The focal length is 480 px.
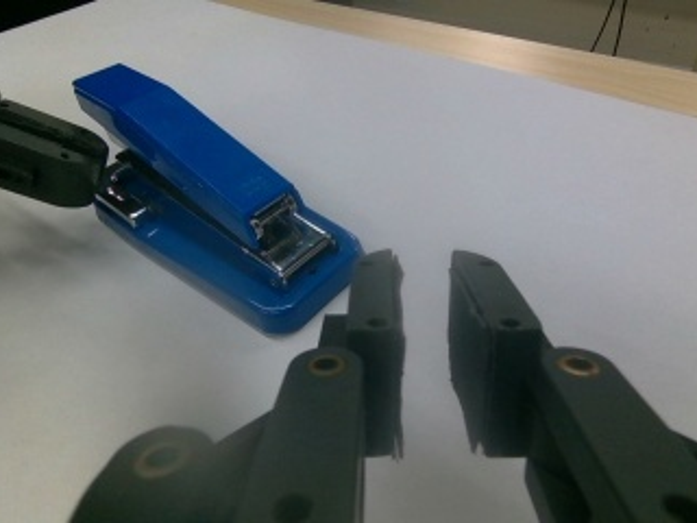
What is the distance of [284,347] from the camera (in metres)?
0.16

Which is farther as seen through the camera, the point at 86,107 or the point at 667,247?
the point at 86,107

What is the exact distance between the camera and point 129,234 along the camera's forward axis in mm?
204

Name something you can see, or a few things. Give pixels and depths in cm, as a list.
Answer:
- stapler (203, 186): 16.7 cm

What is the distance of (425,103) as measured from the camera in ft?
0.88

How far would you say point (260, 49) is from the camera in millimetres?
355

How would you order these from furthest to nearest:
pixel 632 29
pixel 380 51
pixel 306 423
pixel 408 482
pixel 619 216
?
pixel 632 29 > pixel 380 51 > pixel 619 216 > pixel 408 482 > pixel 306 423

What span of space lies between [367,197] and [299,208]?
0.05 m

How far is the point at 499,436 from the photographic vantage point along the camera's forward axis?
2.83 inches

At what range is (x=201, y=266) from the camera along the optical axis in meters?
0.18

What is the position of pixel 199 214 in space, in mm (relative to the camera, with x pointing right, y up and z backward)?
(-56, 18, -183)

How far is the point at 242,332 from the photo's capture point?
6.66 inches

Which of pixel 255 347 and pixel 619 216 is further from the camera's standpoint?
pixel 619 216

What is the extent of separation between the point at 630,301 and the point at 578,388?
11.9 cm

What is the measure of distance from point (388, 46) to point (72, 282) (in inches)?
9.83

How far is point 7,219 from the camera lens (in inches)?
9.34

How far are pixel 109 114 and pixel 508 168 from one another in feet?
0.56

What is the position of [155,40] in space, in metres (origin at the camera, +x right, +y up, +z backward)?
(-0.155, 0.179, -0.391)
